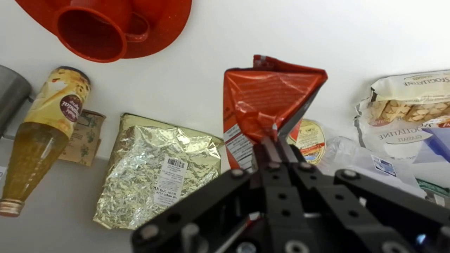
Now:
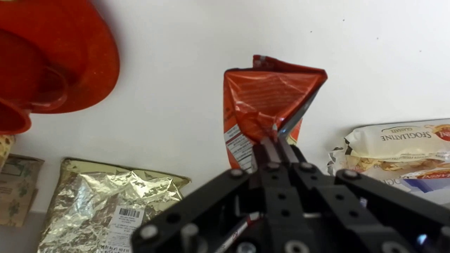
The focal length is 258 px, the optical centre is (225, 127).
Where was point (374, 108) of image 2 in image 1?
[396, 55]
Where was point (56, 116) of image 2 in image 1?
[127, 65]
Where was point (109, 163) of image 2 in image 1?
[159, 120]
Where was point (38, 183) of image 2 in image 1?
[101, 134]
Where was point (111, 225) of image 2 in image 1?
[161, 171]
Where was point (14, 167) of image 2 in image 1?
[84, 119]
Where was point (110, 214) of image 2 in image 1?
[160, 162]
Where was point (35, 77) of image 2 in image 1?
[127, 18]
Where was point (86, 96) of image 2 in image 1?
[158, 39]
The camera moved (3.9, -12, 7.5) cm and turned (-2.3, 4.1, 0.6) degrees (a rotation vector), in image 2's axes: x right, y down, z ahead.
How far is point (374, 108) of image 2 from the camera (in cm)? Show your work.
In image 1: (396, 55)
Lens distortion: small
Without the rotation = (396, 55) rotated by (2.3, -4.1, -0.6) degrees = (372, 45)
Shift in y = 45 - 108 = -63 px
Pixels from centre = 45 - 127 = -82 px
Depth = (focal length · move down - pixels from centre · move ahead) / shift = (258 · (-12) - (-82) · 7.5) / (-63) = (-3096 - (-615)) / (-63) = -2481 / (-63) = 39.4 cm
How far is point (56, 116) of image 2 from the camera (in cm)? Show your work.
In image 1: (127, 65)
Lens distortion: small
Without the rotation = (127, 65) rotated by (2.3, -4.1, -0.6) degrees = (103, 53)
Shift in y = 53 - 116 = -63 px
Pixels from centre = 53 - 127 = -74 px
Depth = (focal length · move down - pixels from centre · move ahead) / shift = (258 · (-12) - (-74) · 7.5) / (-63) = (-3096 - (-555)) / (-63) = -2541 / (-63) = 40.3 cm
